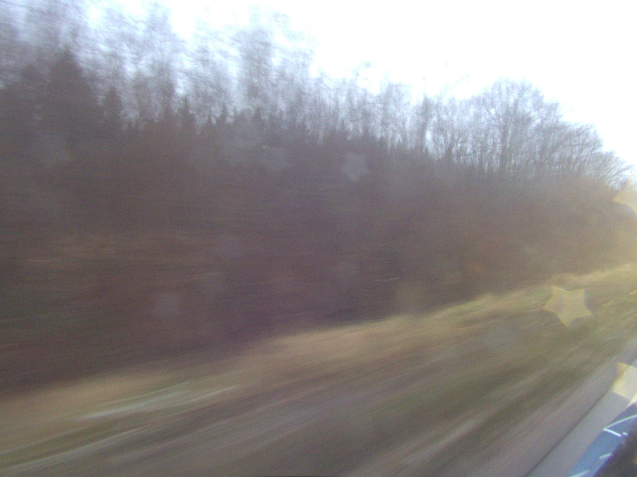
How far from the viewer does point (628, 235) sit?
31823 mm

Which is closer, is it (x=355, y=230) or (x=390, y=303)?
(x=355, y=230)

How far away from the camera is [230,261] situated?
8538 mm

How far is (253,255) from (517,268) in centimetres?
1163

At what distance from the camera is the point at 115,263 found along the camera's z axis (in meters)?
5.38

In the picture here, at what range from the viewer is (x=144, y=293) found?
6.05 metres

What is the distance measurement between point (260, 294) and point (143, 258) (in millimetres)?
2580

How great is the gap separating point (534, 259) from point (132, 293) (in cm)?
1596

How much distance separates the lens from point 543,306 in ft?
31.2

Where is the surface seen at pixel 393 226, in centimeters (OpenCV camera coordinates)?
(230, -34, 1229)

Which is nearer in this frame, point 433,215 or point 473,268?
point 433,215

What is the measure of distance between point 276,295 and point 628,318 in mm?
6881

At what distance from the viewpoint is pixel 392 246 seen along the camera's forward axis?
11.6 metres

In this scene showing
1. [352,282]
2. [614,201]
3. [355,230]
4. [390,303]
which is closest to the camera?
[352,282]

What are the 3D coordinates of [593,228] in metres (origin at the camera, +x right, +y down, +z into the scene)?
(17.05, -0.59, 25.40)

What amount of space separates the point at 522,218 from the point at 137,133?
18832 millimetres

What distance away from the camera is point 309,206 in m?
9.52

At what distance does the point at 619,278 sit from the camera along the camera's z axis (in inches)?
637

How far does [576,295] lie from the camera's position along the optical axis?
11.0 m

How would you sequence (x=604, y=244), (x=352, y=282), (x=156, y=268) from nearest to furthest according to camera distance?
(x=156, y=268)
(x=352, y=282)
(x=604, y=244)

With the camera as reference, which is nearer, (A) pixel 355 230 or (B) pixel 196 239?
(B) pixel 196 239

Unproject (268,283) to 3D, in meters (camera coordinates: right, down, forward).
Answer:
(-0.98, 0.84, 7.69)

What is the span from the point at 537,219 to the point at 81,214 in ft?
74.4
